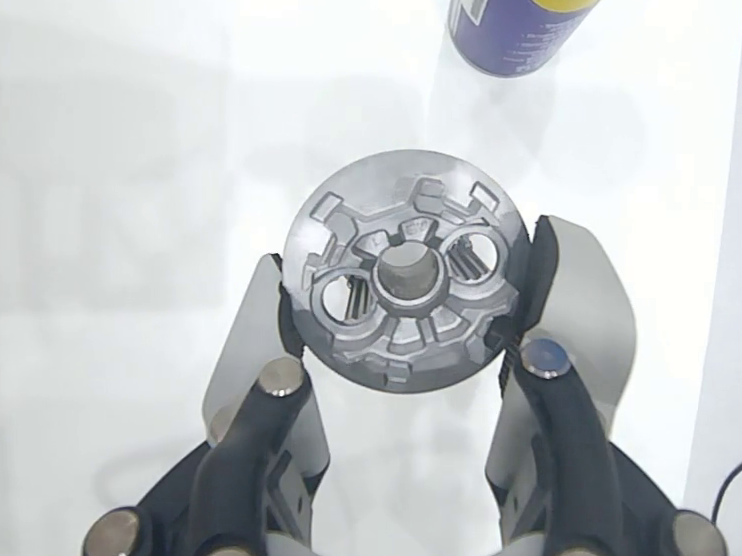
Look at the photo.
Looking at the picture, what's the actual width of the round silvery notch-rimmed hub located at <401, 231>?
5 centimeters
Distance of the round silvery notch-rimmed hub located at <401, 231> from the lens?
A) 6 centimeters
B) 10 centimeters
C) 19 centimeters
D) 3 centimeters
B) 10 centimeters
